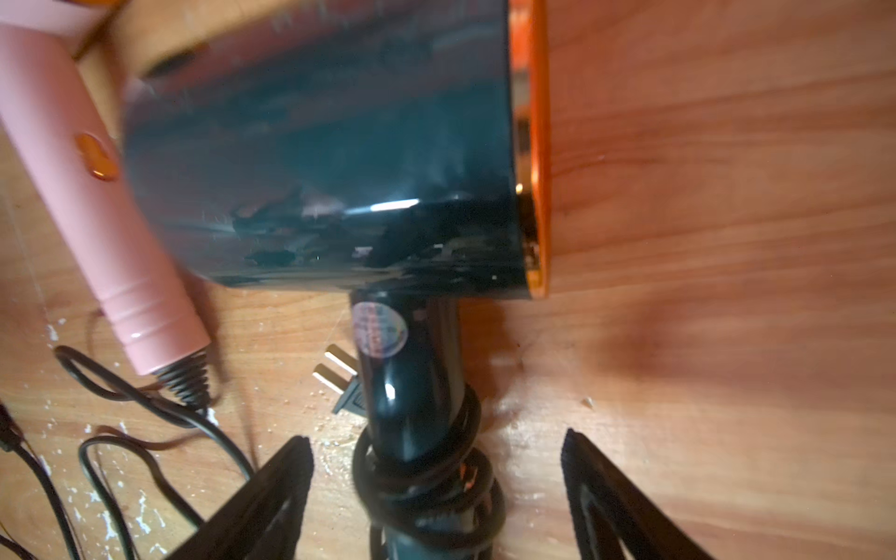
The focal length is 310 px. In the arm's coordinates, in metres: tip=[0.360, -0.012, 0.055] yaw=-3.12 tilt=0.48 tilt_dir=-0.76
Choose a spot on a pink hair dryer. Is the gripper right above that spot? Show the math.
Pink hair dryer: pixel (73, 178)
Going straight down, the gripper lands at: (440, 451)
Gap right in the picture ≈ -0.196 m
Gap up in the picture ≈ 0.083 m
Picture right, in the arm's axes = (cos(yaw), sin(yaw)) = (cos(-3.12), sin(-3.12)) = (-1.000, -0.022)
Picture up, in the arm's axes = (-sin(yaw), cos(yaw)) = (0.022, -1.000)
Move = gap right × picture right + gap up × picture up = -0.196 × (-1.000, -0.022) + 0.083 × (0.022, -1.000) = (0.198, -0.079) m
Goal = tip + move = (0.360, -0.012) + (0.198, -0.079) = (0.558, -0.091) m
Length of the move = √(0.198² + (-0.079)²) = 0.213 m
Lined up (within 0.02 m)? 0.213 ≥ 0.02, so no
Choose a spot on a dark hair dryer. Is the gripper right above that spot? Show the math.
Dark hair dryer: pixel (337, 141)
Going straight down, the gripper lands at: (440, 451)
Gap right in the picture ≈ -0.010 m
Gap up in the picture ≈ 0.077 m
Picture right, in the arm's axes = (cos(yaw), sin(yaw)) = (cos(-3.12), sin(-3.12)) = (-1.000, -0.022)
Picture up, in the arm's axes = (-sin(yaw), cos(yaw)) = (0.022, -1.000)
Move = gap right × picture right + gap up × picture up = -0.010 × (-1.000, -0.022) + 0.077 × (0.022, -1.000) = (0.012, -0.077) m
Goal = tip + move = (0.360, -0.012) + (0.012, -0.077) = (0.372, -0.089) m
Length of the move = √(0.012² + (-0.077)²) = 0.078 m
Lined up (within 0.02 m)? 0.078 ≥ 0.02, so no
